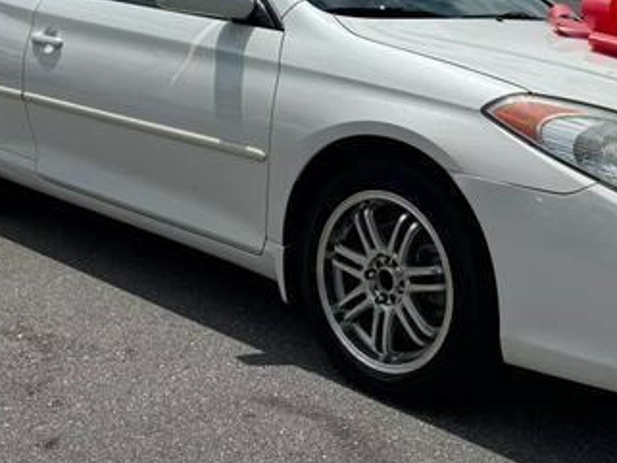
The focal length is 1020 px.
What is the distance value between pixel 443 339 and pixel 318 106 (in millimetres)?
785

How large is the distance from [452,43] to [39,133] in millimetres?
1907

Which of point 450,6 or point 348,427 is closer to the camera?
point 348,427

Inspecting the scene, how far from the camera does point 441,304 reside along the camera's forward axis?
2.85m

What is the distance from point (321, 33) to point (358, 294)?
2.65ft

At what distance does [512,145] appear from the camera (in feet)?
8.46

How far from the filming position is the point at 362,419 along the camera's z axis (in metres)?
2.89

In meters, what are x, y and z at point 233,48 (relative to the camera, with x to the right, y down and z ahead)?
(-0.24, -0.60, 3.35)

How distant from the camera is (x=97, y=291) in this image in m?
3.98

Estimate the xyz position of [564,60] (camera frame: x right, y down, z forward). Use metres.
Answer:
(0.75, -0.50, 2.94)

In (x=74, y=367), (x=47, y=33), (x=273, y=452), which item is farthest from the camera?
(x=47, y=33)

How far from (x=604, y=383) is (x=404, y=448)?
0.55m

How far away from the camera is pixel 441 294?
2837 millimetres

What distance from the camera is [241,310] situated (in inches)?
150

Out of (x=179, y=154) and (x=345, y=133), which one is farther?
(x=179, y=154)

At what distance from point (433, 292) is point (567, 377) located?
17.5 inches

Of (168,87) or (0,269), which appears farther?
(0,269)

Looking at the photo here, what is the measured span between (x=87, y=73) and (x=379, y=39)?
1355mm

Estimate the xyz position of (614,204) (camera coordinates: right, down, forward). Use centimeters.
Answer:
(74, -6, 243)

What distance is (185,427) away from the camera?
2838 mm

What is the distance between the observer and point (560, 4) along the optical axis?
4.09 m

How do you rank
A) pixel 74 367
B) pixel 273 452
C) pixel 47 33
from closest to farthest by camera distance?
pixel 273 452 < pixel 74 367 < pixel 47 33

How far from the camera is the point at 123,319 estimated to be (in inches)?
145
